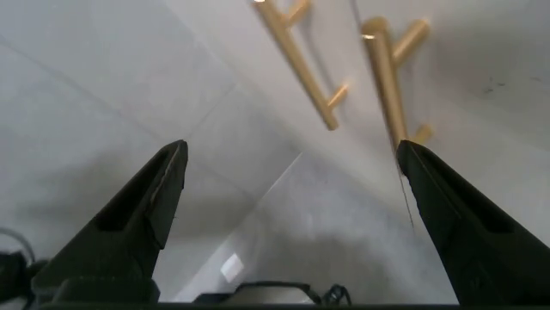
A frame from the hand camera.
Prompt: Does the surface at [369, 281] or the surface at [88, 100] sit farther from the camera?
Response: The surface at [369, 281], it's more distant.

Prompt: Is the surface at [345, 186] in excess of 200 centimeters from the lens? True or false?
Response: false

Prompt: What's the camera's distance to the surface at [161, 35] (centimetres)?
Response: Estimated at 51.0 centimeters.

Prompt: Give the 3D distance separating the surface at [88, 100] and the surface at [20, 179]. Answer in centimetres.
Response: Looks like 19.1 centimeters.

